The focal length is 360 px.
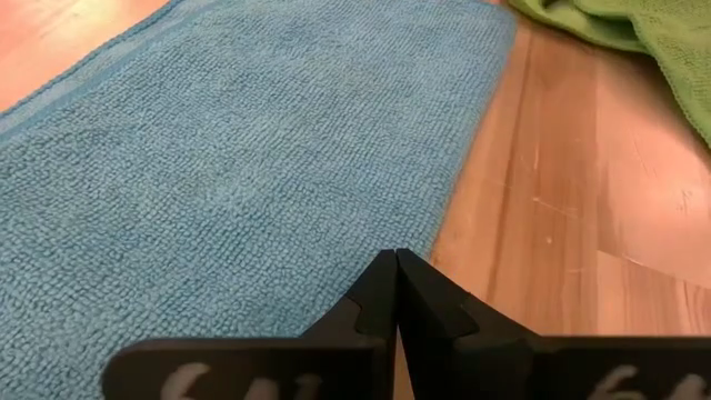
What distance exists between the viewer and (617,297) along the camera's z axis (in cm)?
10.8

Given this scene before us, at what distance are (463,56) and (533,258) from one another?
92 millimetres

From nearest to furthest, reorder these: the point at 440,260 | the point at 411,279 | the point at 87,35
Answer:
1. the point at 411,279
2. the point at 440,260
3. the point at 87,35

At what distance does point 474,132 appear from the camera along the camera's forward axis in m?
0.137

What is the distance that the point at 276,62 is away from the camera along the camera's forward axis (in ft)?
0.452

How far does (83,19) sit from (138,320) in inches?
4.99

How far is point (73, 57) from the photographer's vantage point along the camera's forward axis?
12.7cm

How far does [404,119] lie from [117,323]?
0.355 feet

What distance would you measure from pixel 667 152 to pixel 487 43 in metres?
0.085

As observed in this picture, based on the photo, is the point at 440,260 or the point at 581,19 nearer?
the point at 440,260

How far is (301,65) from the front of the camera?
0.457 ft

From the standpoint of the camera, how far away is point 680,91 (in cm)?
15.9

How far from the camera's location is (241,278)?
0.097 m

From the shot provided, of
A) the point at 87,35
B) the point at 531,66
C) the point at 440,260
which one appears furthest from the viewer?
the point at 531,66

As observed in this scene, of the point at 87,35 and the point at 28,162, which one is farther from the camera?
the point at 87,35

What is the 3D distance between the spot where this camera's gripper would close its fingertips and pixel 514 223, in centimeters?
4.4

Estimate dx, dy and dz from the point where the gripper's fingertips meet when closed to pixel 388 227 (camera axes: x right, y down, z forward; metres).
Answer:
(-0.001, -0.012, 0.003)

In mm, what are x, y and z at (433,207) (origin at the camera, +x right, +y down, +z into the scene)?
(25, 1, 118)

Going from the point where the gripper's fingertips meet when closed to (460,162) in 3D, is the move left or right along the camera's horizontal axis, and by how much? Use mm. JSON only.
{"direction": "right", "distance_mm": 26}

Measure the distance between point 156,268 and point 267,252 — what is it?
0.094 ft

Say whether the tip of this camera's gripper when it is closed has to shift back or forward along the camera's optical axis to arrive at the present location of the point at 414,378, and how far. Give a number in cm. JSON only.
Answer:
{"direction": "back", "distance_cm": 2.7}

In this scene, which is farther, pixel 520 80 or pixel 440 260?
pixel 520 80

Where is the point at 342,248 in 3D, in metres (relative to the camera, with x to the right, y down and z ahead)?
(-0.005, 0.013, 0.107)

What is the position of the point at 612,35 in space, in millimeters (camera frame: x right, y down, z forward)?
(122, -81, 171)

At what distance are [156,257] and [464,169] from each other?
0.101 meters

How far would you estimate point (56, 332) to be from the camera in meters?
0.083

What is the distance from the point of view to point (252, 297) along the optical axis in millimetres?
95
